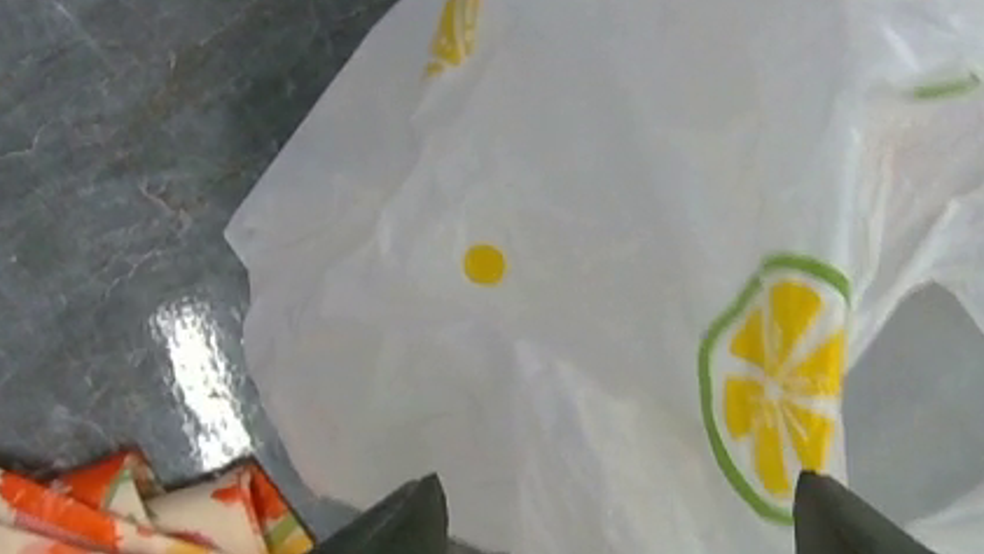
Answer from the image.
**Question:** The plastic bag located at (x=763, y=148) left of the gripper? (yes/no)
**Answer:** No.

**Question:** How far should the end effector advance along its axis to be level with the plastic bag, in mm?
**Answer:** 104

